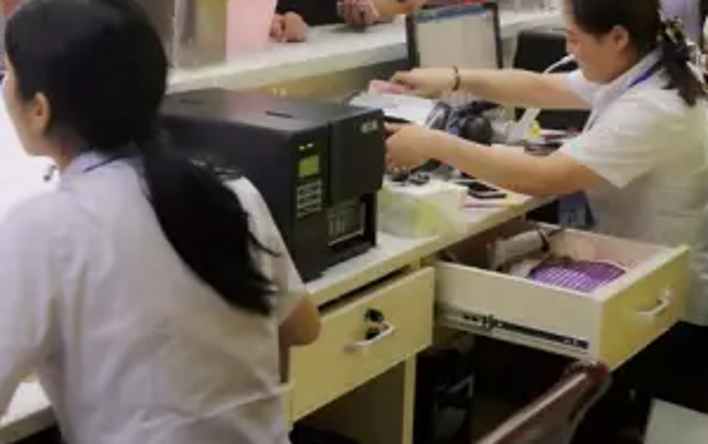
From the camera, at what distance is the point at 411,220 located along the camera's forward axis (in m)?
2.32

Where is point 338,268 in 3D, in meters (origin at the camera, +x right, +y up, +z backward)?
(-0.02, -0.07, -2.10)

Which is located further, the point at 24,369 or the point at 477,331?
the point at 477,331

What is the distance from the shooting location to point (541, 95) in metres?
3.08

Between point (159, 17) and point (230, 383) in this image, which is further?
point (159, 17)

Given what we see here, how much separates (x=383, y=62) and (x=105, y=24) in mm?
1835

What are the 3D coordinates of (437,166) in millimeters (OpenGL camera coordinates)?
(173, 115, -2728)

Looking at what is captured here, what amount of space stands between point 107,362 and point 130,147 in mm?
232

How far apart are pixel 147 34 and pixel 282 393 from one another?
1.50 ft

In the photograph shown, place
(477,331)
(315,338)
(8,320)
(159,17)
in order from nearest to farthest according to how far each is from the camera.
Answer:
(8,320), (315,338), (477,331), (159,17)

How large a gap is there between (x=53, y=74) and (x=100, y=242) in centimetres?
19

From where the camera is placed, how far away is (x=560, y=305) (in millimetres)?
2221

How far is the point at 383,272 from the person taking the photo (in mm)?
2165

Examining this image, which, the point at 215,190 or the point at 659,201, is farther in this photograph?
the point at 659,201

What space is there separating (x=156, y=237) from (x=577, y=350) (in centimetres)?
102

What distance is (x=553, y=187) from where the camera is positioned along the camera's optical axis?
2462mm

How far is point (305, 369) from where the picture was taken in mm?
1972

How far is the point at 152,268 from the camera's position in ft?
4.58

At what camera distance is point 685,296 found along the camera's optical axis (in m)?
2.57

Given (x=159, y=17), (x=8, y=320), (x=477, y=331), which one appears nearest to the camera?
(x=8, y=320)

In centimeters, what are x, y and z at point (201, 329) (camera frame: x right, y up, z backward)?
(-17, -12, -143)

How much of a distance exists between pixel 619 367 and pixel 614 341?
289 mm

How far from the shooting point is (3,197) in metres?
1.98
